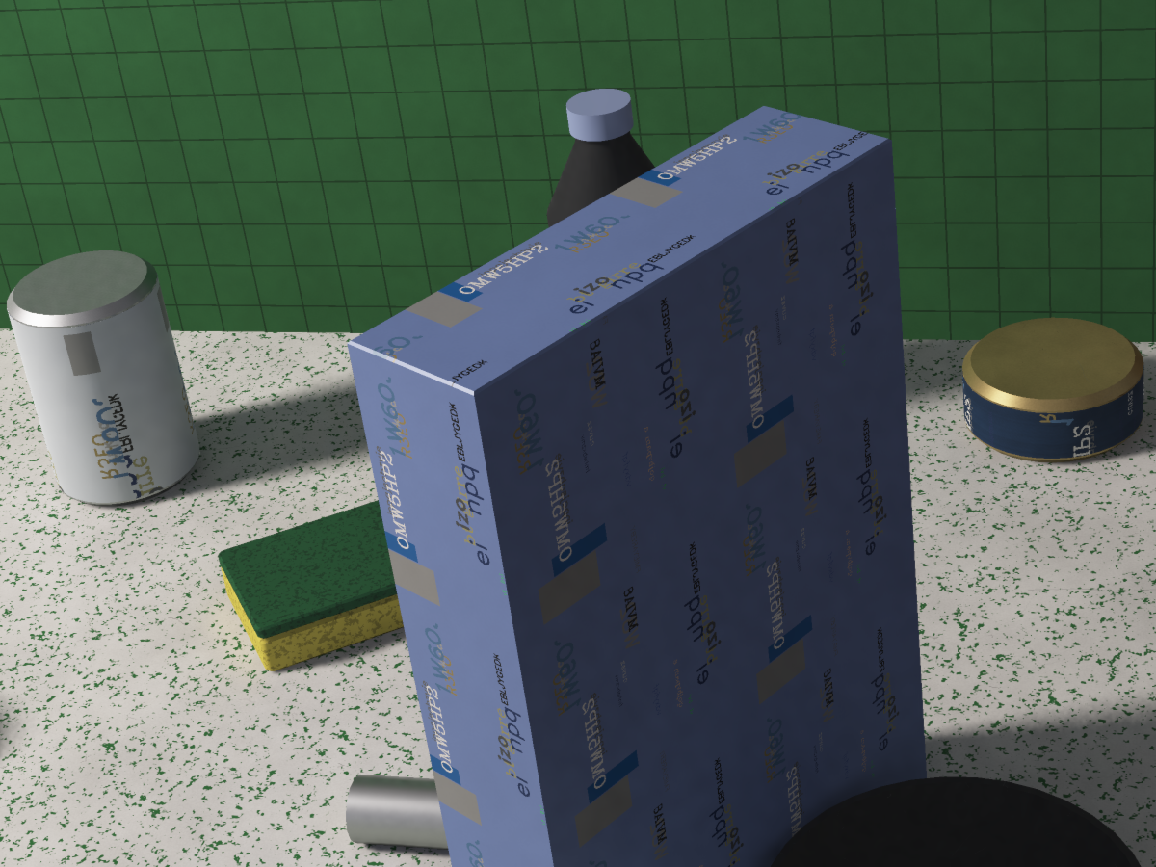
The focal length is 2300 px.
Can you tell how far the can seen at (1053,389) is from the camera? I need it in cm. 107.3 cm
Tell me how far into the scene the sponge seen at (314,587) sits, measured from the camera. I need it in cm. 102.6 cm
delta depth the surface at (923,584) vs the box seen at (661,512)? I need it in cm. 29.8 cm
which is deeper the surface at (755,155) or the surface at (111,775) The surface at (111,775)
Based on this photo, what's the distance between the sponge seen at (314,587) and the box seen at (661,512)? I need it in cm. 34.4 cm
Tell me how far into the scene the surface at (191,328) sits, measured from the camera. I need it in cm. 167.8 cm
